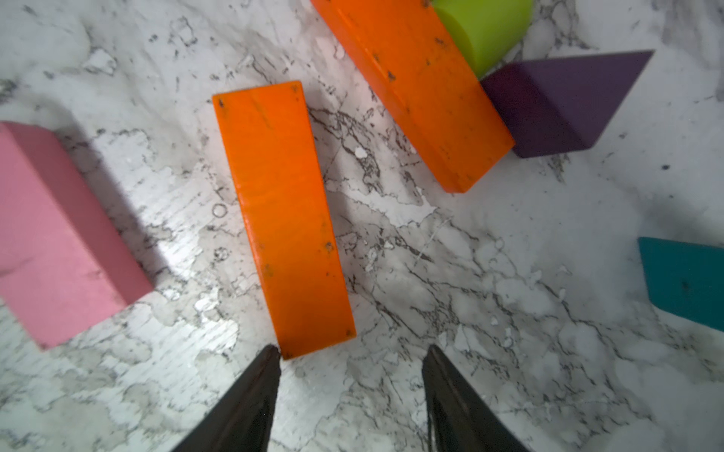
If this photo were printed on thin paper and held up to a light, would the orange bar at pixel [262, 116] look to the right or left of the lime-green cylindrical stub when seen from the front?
left
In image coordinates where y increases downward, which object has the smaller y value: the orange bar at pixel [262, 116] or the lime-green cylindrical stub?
the lime-green cylindrical stub
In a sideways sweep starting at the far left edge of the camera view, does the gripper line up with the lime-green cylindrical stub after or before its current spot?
after
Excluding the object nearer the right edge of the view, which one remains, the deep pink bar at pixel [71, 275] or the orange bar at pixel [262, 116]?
the deep pink bar
